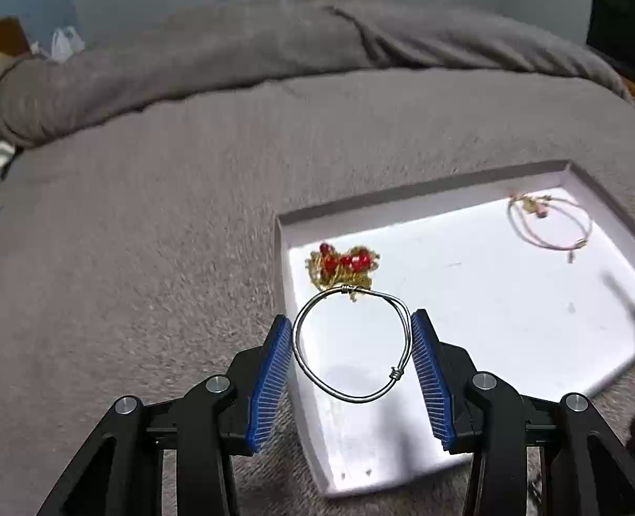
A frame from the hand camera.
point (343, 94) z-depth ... 45.2 cm
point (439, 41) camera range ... 49.6 cm
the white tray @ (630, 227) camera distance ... 18.1 cm
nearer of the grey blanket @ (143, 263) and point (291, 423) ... point (291, 423)
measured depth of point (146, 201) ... 32.8 cm
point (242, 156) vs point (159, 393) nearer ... point (159, 393)
